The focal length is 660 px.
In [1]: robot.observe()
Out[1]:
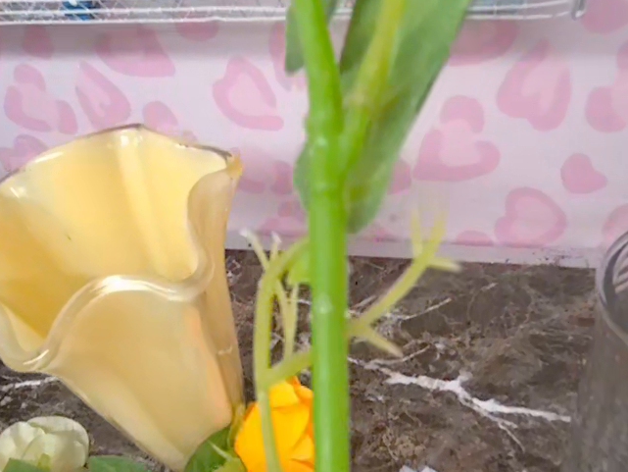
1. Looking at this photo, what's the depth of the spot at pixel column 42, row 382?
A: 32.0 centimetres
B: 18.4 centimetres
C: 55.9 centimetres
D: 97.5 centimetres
C
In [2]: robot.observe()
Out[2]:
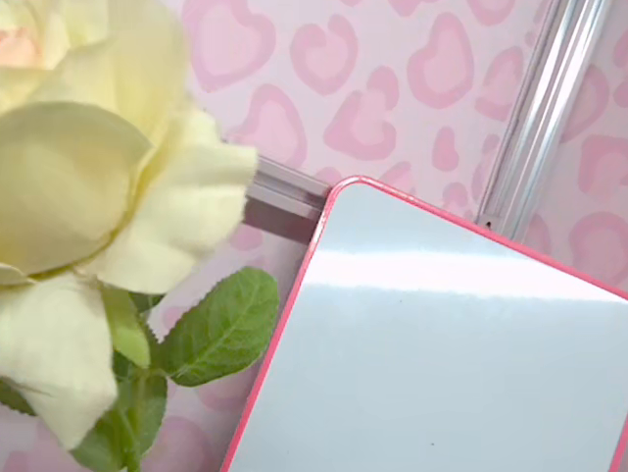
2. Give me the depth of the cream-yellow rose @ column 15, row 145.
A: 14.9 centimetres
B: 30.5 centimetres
A
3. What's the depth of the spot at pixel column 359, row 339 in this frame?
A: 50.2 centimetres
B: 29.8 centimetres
A
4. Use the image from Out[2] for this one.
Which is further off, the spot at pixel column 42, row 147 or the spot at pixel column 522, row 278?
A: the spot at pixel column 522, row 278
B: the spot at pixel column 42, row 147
A
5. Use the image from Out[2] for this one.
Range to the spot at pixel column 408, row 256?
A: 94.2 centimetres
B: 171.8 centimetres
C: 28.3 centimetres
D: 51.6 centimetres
D
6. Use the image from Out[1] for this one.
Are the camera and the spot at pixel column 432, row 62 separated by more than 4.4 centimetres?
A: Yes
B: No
A
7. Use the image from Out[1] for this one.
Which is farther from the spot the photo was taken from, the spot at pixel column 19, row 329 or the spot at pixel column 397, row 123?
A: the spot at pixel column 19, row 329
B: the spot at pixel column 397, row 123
A
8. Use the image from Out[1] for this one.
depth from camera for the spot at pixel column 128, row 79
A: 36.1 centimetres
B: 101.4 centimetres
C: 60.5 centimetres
C
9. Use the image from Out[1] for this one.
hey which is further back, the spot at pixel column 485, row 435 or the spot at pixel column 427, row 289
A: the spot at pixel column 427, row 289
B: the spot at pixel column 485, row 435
A
